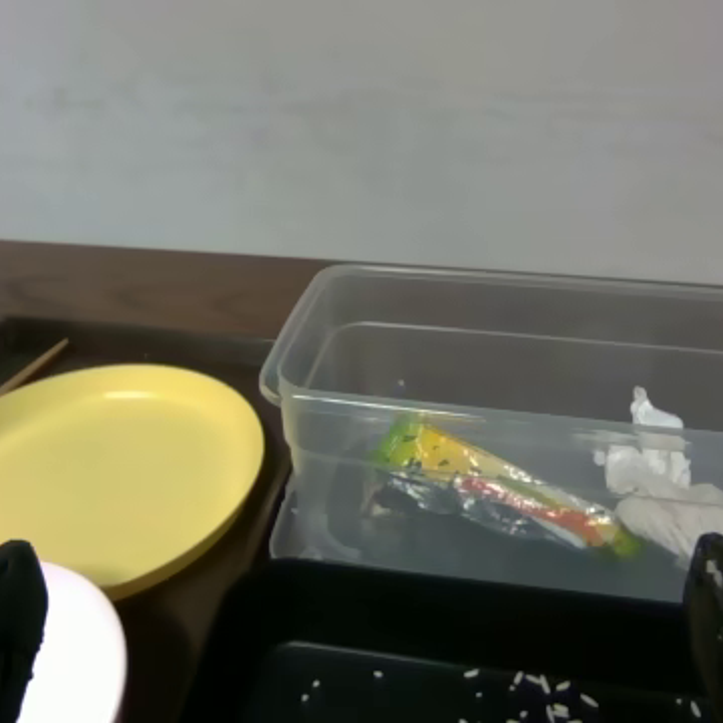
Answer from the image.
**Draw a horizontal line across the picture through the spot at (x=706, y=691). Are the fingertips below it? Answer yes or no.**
No

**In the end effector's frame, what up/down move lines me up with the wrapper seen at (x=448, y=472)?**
Down by 8.8 centimetres

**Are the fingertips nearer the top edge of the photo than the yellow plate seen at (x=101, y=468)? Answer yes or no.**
No

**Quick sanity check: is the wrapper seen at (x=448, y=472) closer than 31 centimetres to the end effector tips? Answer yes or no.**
Yes

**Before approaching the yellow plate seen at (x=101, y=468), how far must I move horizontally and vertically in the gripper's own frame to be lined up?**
Left by 14.1 centimetres and down by 13.5 centimetres

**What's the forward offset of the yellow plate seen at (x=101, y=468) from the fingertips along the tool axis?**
23.1 centimetres

